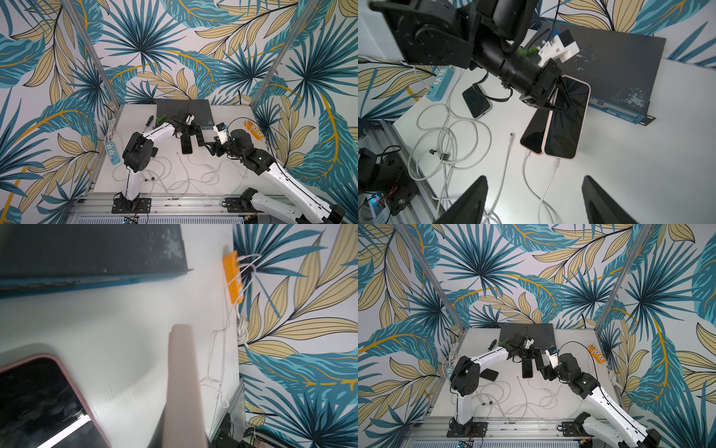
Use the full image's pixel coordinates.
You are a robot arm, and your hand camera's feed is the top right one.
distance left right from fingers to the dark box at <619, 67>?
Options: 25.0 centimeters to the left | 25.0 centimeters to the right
25.0 centimeters to the right
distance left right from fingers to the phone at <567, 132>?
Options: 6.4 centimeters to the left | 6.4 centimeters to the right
6.4 centimeters to the right
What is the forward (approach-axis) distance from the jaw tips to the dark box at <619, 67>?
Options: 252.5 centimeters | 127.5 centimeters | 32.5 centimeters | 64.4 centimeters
32.5 centimeters
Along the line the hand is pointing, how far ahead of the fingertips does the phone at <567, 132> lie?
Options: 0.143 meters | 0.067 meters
0.143 meters
